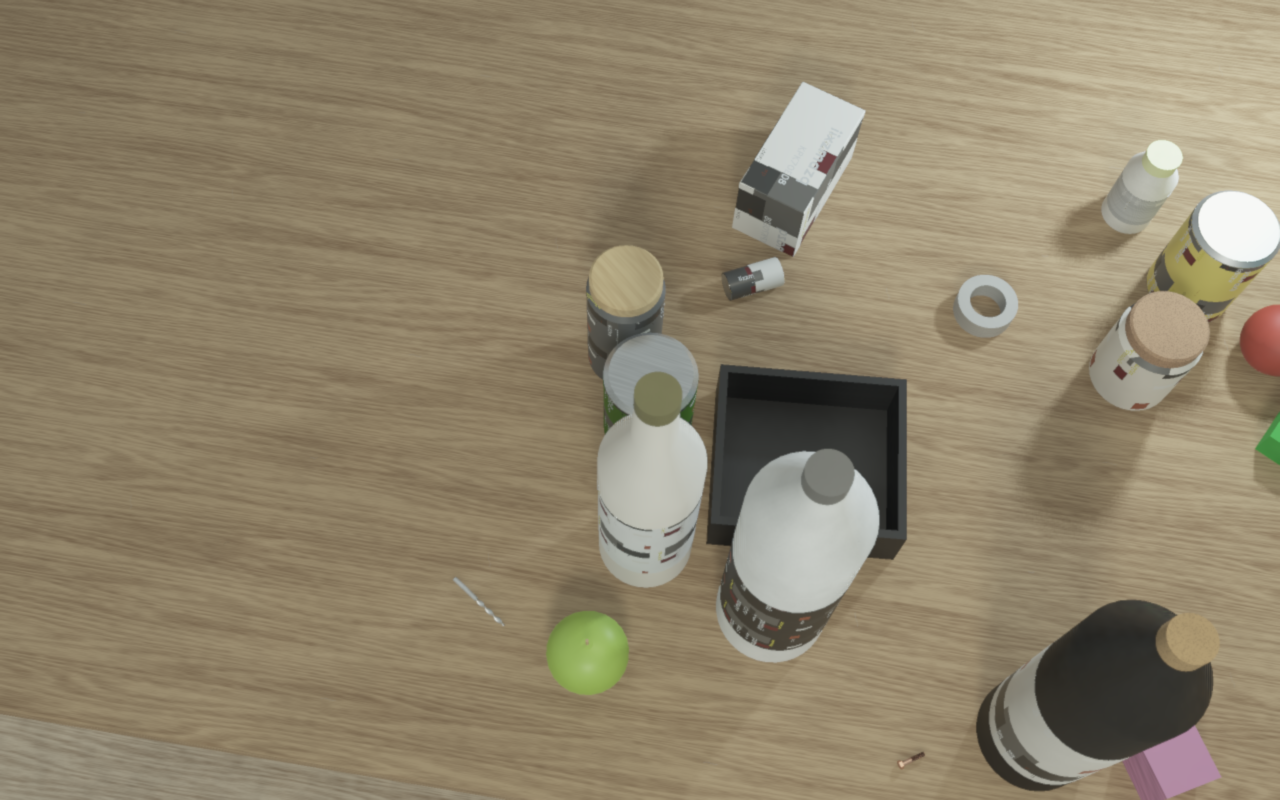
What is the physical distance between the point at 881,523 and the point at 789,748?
0.20 meters

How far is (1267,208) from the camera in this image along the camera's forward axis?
3.634ft

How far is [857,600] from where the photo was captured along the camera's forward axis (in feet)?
3.54

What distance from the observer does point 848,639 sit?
1.07m

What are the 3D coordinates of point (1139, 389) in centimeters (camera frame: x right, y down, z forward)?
(41.4, -0.9, 110.9)

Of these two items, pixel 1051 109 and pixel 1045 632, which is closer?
pixel 1045 632

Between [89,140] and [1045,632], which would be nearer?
[1045,632]

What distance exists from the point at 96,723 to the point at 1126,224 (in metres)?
0.97

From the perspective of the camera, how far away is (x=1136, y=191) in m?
1.17

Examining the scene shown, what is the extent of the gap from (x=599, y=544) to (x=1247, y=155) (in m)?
0.72

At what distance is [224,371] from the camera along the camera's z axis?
3.765 feet

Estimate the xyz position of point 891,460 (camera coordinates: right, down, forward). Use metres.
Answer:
(0.207, 0.050, 1.102)

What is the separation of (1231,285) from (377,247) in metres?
0.73

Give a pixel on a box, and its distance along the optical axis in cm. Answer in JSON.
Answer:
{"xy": [797, 168], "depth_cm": 115.4}

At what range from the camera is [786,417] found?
1139 mm

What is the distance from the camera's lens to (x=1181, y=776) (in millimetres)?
985

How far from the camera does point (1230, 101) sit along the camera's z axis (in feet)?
4.22

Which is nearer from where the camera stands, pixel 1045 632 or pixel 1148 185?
pixel 1045 632
